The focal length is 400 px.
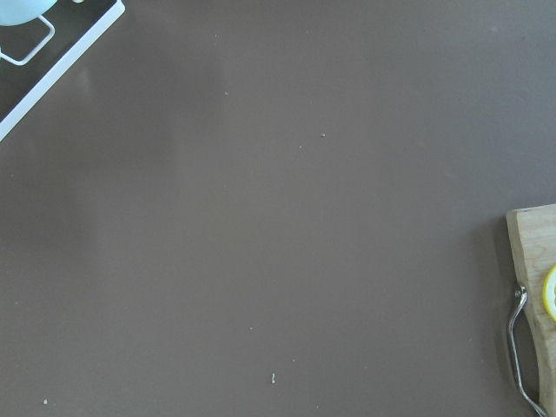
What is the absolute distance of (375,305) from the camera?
33.5 cm

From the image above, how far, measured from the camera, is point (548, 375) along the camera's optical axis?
318mm

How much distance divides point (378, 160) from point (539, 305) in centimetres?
17.2

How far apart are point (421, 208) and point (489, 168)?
6.8cm

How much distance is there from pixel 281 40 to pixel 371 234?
18.5 cm

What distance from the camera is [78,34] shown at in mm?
348

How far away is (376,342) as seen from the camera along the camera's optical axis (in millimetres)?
332

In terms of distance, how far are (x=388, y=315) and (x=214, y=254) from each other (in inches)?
6.03

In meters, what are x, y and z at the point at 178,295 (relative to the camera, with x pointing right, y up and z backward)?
(-0.083, -0.070, -0.334)

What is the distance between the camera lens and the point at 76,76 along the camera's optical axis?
34.8 centimetres

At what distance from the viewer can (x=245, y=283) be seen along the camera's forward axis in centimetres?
33.5

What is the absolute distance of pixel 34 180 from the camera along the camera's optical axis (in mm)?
341

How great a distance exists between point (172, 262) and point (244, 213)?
0.238 ft

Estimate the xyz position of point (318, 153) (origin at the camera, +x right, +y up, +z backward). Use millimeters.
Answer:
(34, 49, -344)

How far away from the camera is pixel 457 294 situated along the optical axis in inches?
13.22

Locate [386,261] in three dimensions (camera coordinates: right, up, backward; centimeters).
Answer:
(9.0, -4.3, -33.8)

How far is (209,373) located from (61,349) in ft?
0.41

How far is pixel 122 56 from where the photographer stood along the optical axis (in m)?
0.35

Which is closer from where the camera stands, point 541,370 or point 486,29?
point 541,370
